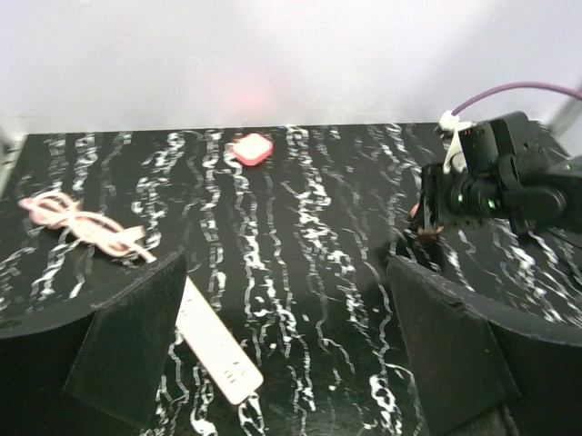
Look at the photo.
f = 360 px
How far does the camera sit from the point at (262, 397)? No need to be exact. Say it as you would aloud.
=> Four hundred twenty-five millimetres
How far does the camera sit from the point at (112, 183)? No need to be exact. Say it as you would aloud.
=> Six hundred three millimetres
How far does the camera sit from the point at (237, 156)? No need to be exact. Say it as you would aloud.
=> Six hundred fifty-six millimetres
